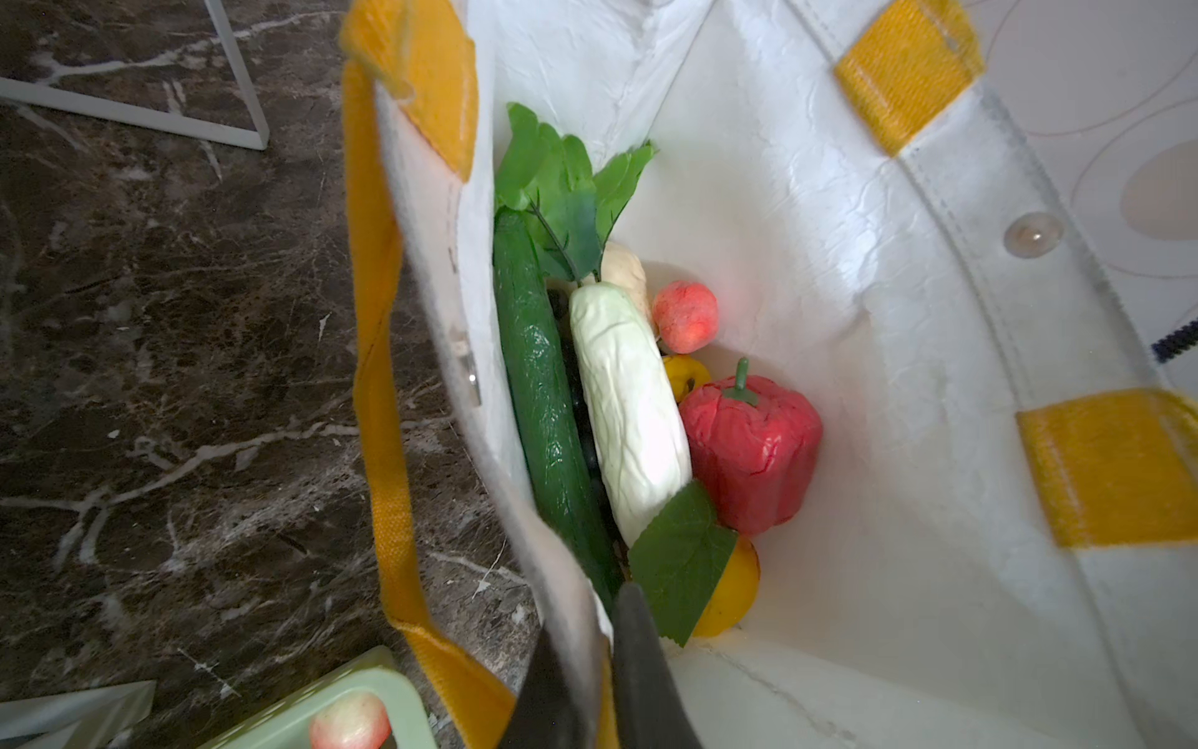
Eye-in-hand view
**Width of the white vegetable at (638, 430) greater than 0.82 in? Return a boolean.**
true

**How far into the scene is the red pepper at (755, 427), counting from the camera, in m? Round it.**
0.20

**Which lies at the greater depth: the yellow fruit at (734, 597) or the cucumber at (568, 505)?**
yellow fruit

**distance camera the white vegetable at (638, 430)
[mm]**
187

